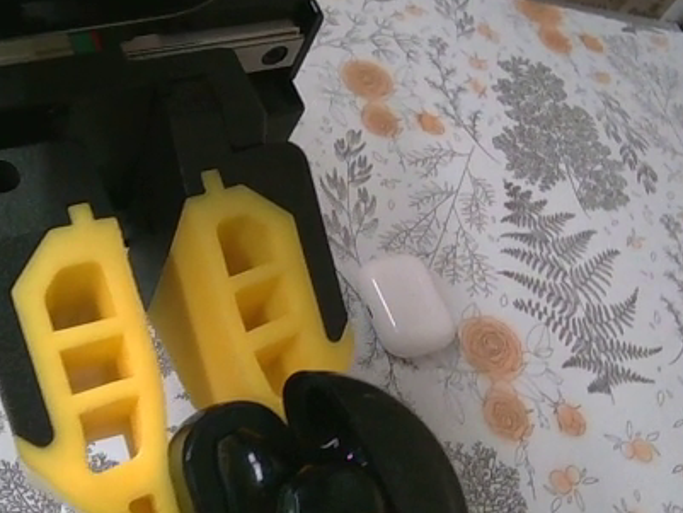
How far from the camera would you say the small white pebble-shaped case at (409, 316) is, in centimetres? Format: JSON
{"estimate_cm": 35.7}
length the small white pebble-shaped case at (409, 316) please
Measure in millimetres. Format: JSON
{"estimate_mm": 58}
